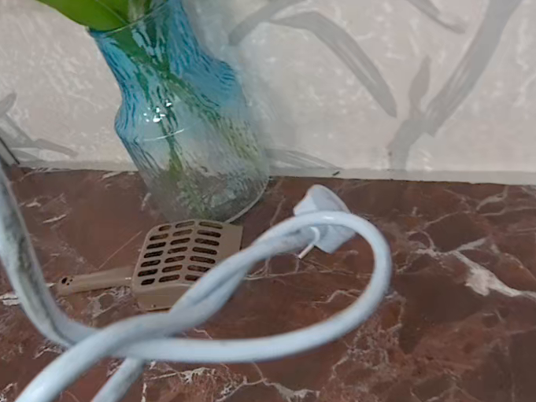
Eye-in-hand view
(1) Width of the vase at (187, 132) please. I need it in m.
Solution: 0.118 metres
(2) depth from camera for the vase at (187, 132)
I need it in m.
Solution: 0.472 metres
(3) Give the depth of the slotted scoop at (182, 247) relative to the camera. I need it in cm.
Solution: 49.7 centimetres
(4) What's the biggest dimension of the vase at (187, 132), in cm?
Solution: 18.9 centimetres
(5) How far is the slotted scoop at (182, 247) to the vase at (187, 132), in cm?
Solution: 9.9 centimetres
